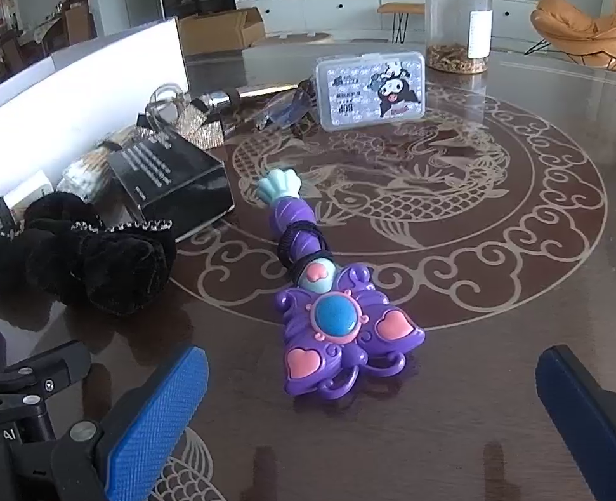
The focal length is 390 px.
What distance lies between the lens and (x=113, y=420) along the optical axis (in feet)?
0.248

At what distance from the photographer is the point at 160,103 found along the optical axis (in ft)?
0.963

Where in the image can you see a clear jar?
[458,23]

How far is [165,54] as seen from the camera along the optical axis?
41.0 centimetres

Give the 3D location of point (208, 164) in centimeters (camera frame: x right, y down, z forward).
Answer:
(-6.0, -5.0, 22.4)

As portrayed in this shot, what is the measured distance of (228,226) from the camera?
23.5 centimetres

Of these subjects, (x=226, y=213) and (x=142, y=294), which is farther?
(x=226, y=213)

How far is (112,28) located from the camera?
11.652ft

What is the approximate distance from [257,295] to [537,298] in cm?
13.6

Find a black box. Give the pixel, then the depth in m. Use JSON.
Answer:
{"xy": [169, 179], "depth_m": 0.219}

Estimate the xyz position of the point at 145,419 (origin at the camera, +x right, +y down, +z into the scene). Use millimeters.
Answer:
(-39, 38, 79)

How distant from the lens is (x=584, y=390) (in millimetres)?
72

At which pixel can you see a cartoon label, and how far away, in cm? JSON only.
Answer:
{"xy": [372, 96], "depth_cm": 29.3}

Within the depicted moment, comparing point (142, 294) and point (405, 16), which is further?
point (405, 16)

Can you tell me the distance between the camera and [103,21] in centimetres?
343.8

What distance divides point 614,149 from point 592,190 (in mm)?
90

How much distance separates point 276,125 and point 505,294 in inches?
9.83

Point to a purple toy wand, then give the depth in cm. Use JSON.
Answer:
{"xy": [328, 300], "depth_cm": 15.4}

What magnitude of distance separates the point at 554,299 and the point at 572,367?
9.2 centimetres

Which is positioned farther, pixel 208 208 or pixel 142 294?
pixel 208 208

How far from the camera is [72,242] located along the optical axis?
18.2 cm
